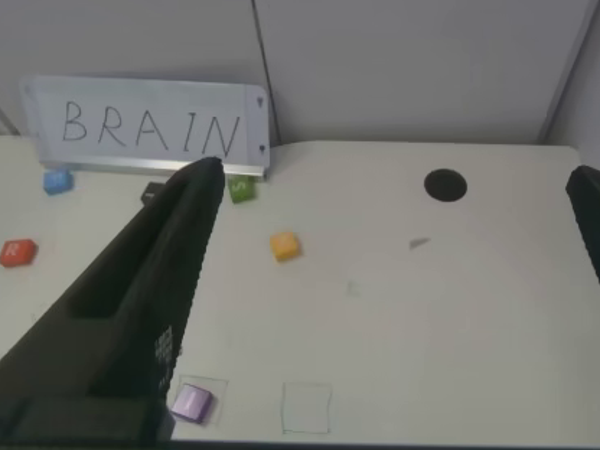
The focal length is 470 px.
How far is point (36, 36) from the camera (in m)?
0.59
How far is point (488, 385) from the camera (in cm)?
48.2
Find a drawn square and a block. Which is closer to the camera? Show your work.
Drawn square: pixel (306, 395), depth ≈ 47.7 cm
Block: pixel (18, 254), depth ≈ 56.6 cm
Depths: 47.7 < 56.6
Answer: drawn square
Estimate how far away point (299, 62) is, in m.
0.61
